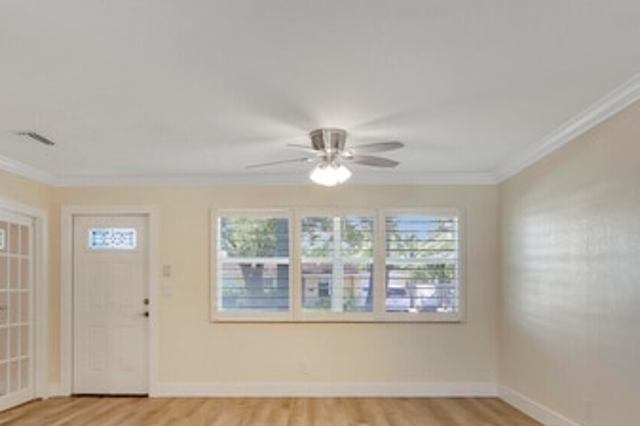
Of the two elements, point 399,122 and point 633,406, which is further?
point 399,122

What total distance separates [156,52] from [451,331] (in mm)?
4474

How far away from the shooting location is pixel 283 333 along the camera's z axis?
622 cm

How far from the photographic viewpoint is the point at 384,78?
3.46 m

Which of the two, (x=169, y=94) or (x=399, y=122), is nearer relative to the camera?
(x=169, y=94)

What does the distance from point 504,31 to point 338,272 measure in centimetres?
384

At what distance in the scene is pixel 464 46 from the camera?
3.04 m

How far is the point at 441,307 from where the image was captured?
6.33 metres

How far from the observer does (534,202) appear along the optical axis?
17.8 ft

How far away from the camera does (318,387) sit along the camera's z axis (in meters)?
6.13

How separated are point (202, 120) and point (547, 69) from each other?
2.28 m

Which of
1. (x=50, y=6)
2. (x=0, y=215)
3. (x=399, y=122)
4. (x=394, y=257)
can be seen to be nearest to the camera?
(x=50, y=6)

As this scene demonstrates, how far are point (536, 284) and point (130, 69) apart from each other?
3891 millimetres

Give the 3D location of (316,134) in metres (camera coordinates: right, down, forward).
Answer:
(-0.04, -0.58, 4.42)

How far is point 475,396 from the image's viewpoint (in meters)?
6.13

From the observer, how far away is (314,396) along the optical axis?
6090 mm

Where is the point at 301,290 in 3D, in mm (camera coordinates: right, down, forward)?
(-214, 854, 6288)

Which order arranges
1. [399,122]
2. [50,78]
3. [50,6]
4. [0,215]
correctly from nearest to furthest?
1. [50,6]
2. [50,78]
3. [399,122]
4. [0,215]

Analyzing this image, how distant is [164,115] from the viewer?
409cm

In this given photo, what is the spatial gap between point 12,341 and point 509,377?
5.01 meters

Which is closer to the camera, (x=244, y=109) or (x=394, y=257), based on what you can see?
(x=244, y=109)

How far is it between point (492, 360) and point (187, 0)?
5.11m

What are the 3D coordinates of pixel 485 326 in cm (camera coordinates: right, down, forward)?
(178, 124, 628)
